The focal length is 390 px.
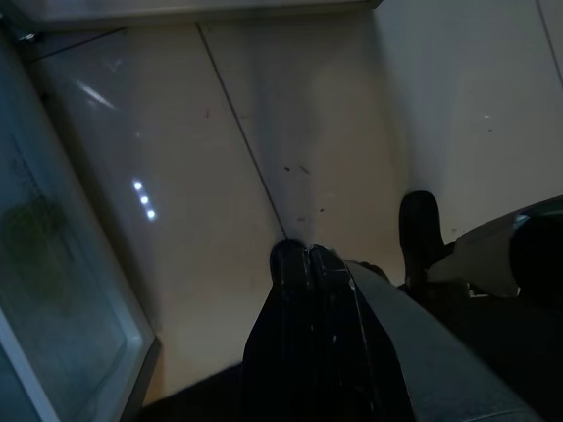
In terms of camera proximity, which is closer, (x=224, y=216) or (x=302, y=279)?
(x=302, y=279)

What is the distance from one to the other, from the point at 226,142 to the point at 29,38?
28.1 cm

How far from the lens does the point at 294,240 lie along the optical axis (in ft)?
2.00

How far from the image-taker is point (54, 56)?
51.0 centimetres

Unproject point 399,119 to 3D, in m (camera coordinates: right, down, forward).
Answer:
(0.190, -0.147, 0.628)

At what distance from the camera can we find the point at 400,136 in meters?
0.63

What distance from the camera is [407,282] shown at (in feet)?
2.07

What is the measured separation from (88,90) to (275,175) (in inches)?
11.24

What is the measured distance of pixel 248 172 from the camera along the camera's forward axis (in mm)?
596

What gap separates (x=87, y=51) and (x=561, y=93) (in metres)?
0.80

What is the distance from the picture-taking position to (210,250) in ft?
1.94

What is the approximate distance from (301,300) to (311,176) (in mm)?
533

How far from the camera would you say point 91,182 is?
0.54 metres

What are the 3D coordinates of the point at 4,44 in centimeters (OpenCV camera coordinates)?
(-32.2, -19.3, 45.0)

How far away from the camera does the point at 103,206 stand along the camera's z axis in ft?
1.78

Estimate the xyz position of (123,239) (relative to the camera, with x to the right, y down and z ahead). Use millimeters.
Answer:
(-224, 41, 552)

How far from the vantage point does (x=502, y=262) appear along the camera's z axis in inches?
15.22

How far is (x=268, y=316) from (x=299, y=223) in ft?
1.73

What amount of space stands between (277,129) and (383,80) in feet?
0.61

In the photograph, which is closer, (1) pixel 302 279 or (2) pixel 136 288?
(1) pixel 302 279
